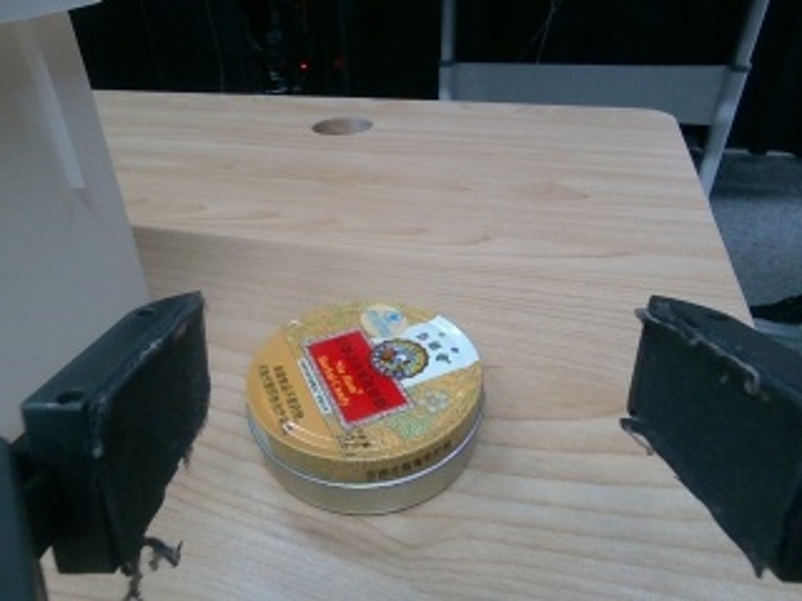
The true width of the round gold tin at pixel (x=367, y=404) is 7 cm.
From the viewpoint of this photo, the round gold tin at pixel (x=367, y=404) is 15 cm away.
